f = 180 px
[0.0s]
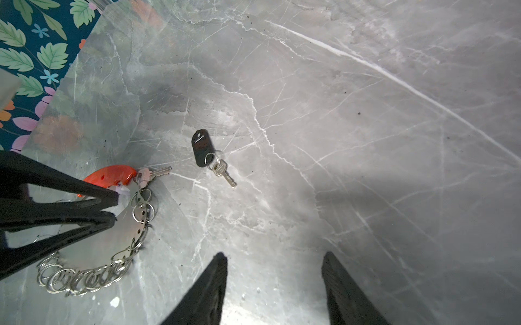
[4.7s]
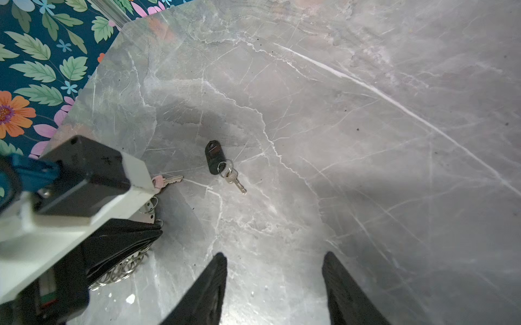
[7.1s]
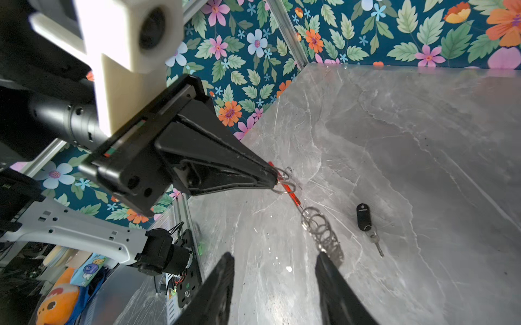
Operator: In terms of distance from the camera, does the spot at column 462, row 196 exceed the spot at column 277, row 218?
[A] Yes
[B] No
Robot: [B] No
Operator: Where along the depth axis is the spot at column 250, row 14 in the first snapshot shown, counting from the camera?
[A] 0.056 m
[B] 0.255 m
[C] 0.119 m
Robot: [B] 0.255 m
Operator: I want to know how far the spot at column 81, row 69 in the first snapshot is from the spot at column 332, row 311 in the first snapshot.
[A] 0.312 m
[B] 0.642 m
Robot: [B] 0.642 m
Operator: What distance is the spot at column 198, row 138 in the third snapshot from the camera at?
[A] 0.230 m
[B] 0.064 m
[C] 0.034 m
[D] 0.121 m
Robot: [D] 0.121 m
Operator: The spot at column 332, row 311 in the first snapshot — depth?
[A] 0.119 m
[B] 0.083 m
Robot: [B] 0.083 m
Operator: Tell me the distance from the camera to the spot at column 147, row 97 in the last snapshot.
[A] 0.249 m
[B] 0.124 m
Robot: [B] 0.124 m
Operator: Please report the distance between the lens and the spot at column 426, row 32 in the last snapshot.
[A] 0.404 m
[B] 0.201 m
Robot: [A] 0.404 m
